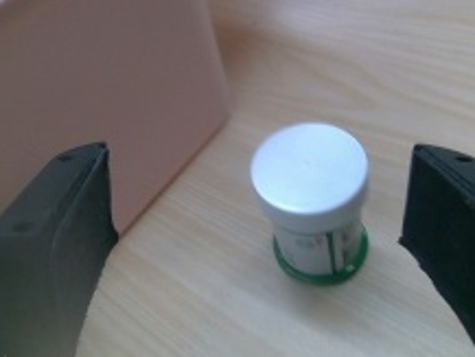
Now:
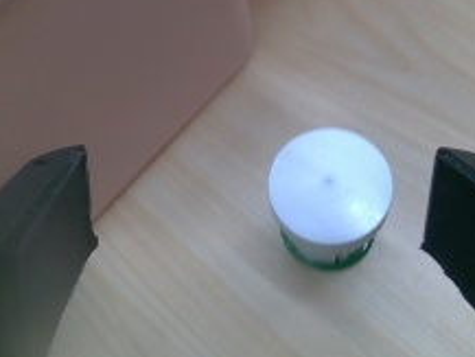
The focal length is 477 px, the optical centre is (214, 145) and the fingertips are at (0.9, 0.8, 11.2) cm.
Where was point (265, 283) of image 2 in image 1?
[264, 306]
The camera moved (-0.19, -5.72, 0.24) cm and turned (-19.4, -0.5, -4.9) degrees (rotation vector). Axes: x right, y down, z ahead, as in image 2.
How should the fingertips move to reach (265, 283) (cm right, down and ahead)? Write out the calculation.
In image 1: (264, 306)
Lens distortion: small
Corrected for the turn = (264, 306) rotated by (19.4, 0.5, 4.9) degrees = (259, 143)
Disparity in y = 143 − 283 = -140 px
Pixels from centre = 143 − 145 = -2 px
Depth = (focal length × move down − pixels from centre × move ahead) / disparity = (477 × (-5.72) − (-2) × 0.24) / (-140) = (-2728.44 − (-0.48)) / (-140) = -2727.96 / (-140) = 19.5 cm
Right of the camera = (x − centre x) × depth / focal length = (265 − 214) × 19.5 / 477 = 2.1 cm
Down from the camera = (y − centre y) × depth / focal length = (283 − 145) × 19.5 / 477 = 5.6 cm
From the fingertips = (right, down, depth) − fingertips = (2.1, 5.6, 19.5) − (0.9, 0.8, 11.2) = (1.2, 4.8, 8.3) cm
Between the fingers? no
